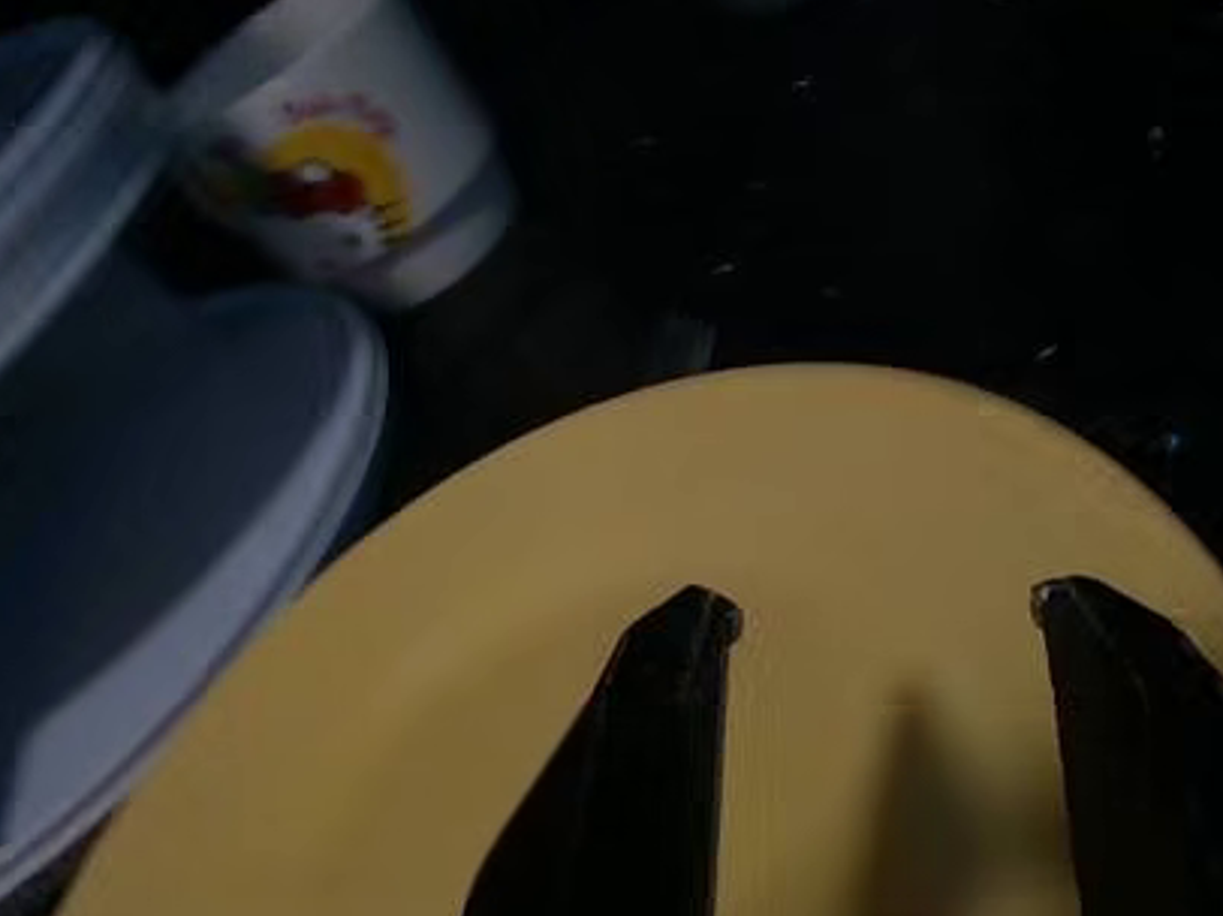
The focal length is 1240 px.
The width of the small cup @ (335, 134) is 7.9 cm.
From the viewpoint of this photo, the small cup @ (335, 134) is 34.2 cm away.
